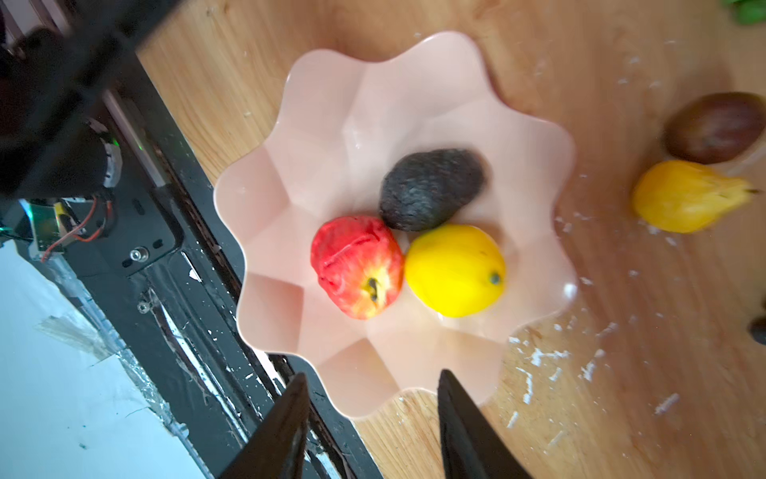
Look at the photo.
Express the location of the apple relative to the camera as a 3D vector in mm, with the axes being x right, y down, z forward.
-11, 19, 177

